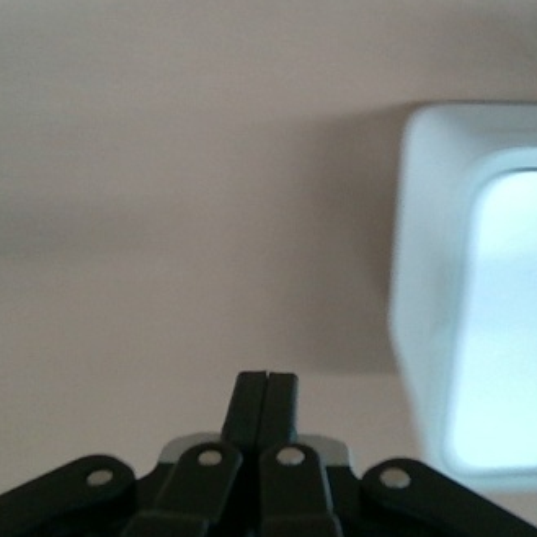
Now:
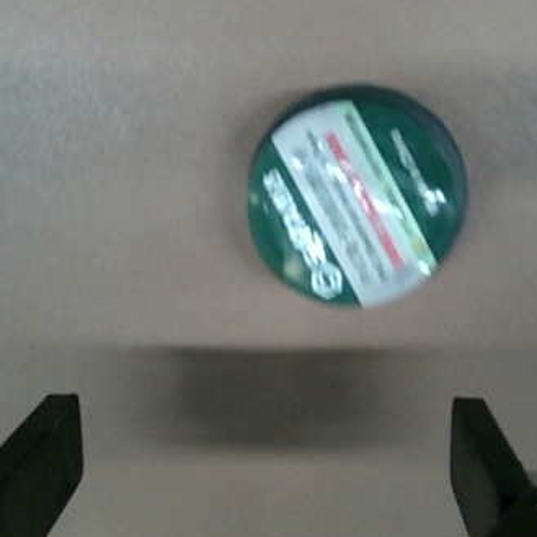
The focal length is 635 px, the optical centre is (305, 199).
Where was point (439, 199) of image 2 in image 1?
out of view
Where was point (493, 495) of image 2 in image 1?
on the gripper
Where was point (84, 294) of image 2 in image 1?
out of view
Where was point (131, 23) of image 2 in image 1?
out of view
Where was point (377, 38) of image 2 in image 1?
out of view
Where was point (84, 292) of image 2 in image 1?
out of view
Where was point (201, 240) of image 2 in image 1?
out of view
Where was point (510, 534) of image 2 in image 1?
on the gripper
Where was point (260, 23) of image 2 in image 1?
out of view
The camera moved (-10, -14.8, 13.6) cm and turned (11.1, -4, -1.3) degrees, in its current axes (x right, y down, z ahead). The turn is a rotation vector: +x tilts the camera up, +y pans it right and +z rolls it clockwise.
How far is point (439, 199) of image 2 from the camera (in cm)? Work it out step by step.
Match in image 1: out of view, so can't triangulate
Depth by eye ≈ 15.0 cm
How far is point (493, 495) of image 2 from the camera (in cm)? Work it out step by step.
Match in image 1: it moves with the camera, so can't triangulate
Depth by eye ≈ 11.7 cm
